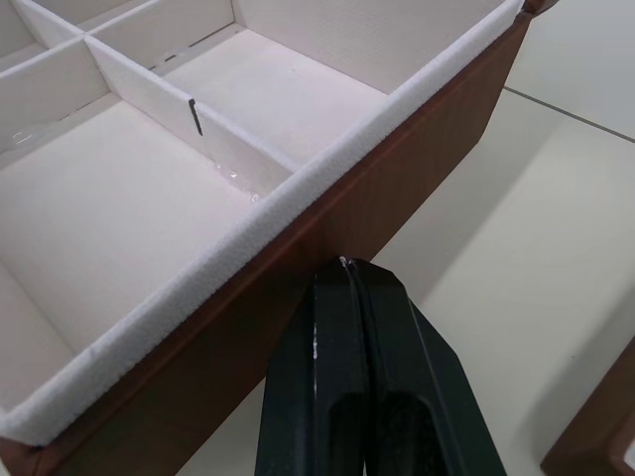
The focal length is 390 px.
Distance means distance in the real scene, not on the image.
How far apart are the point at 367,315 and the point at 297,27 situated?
16.5 centimetres

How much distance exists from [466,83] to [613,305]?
0.282ft

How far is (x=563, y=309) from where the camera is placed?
0.124 m

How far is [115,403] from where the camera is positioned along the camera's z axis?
0.203 ft

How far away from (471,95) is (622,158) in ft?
0.310

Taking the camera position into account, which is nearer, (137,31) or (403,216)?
(403,216)

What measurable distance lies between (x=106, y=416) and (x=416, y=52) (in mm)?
154

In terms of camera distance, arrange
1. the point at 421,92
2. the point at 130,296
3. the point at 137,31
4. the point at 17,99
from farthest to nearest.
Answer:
1. the point at 137,31
2. the point at 17,99
3. the point at 130,296
4. the point at 421,92

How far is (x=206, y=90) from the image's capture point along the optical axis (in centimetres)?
18.2

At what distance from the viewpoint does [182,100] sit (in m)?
0.141

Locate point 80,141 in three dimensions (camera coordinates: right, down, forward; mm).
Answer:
(-103, -42, 168)

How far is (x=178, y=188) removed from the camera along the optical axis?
151 millimetres

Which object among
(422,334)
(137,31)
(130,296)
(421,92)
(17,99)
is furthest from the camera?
(137,31)

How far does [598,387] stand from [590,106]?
13.7 centimetres

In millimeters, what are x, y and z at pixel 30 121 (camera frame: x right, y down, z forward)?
(-120, -49, 162)

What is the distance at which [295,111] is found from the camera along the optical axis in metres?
0.171

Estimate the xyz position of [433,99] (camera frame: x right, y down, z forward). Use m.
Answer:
(0.031, -0.036, 0.102)

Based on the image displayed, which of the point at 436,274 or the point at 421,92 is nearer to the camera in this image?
the point at 421,92

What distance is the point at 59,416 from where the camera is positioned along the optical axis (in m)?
0.058

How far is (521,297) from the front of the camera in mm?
127

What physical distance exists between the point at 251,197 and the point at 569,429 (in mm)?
123

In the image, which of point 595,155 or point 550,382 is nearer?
point 550,382

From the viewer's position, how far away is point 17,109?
0.157 meters
